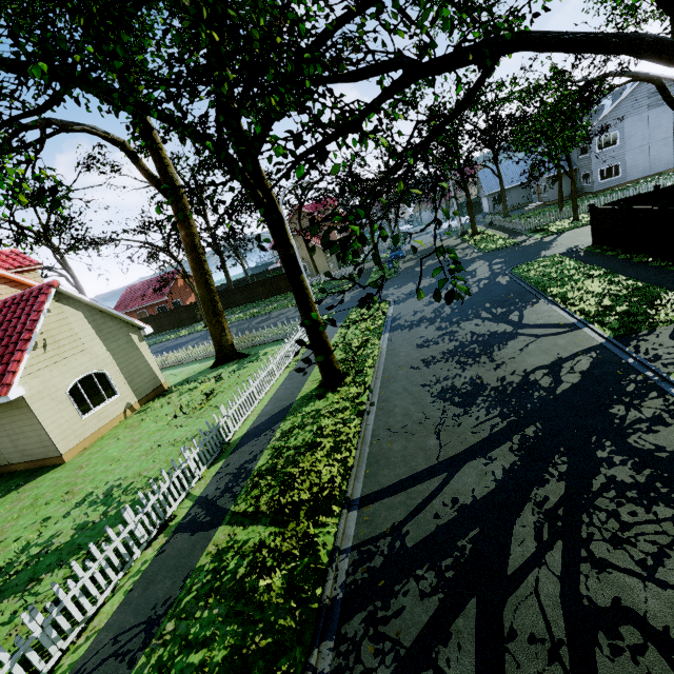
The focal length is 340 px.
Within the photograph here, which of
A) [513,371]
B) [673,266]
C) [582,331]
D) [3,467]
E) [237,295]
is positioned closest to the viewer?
[513,371]

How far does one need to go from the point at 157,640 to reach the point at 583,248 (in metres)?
24.2

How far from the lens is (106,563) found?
260 inches

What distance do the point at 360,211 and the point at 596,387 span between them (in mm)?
7755

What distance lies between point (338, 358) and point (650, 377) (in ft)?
33.0

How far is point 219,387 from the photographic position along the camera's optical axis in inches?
621

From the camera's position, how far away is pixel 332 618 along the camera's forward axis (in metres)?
5.04

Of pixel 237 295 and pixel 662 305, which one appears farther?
pixel 237 295

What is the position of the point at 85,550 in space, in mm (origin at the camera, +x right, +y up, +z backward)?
(-5869, -4983, -7875)

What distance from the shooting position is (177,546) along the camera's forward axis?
7.22m

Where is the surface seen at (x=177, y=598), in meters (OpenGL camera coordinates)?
(-2.85, -4.68, -6.02)

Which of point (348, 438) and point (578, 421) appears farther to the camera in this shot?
point (348, 438)

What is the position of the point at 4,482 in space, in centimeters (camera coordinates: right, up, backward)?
(-1292, -567, -1310)

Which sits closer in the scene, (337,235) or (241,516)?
(241,516)

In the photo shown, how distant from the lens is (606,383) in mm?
7988

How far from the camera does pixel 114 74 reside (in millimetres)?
4902

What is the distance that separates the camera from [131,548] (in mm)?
7137

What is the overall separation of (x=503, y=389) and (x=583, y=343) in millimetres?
3179

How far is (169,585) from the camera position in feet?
20.8

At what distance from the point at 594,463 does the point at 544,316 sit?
7.76 metres

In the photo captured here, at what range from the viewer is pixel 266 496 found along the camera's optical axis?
7859 mm

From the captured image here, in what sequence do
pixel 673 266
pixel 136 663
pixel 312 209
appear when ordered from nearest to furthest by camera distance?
1. pixel 136 663
2. pixel 673 266
3. pixel 312 209

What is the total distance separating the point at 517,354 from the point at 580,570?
22.6 ft
